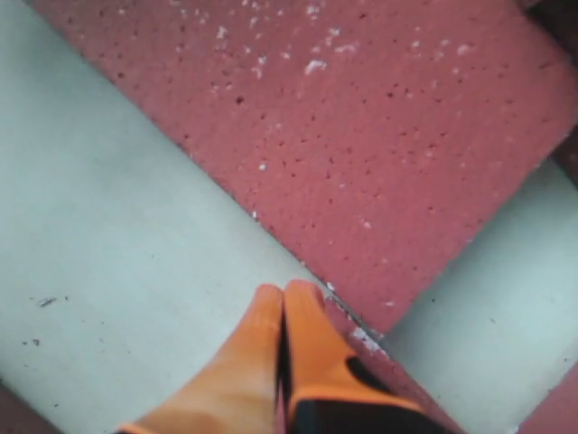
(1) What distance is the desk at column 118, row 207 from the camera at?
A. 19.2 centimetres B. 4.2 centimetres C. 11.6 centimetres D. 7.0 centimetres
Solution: A.
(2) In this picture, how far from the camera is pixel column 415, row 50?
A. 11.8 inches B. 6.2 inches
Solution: B.
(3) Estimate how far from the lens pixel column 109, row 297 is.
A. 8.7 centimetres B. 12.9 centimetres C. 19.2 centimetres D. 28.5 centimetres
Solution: C.
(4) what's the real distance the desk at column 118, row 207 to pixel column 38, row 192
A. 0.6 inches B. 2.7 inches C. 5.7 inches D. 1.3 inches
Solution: D.
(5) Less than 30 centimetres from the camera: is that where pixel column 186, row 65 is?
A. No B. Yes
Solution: B.
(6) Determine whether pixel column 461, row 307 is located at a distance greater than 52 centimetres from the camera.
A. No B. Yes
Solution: A.
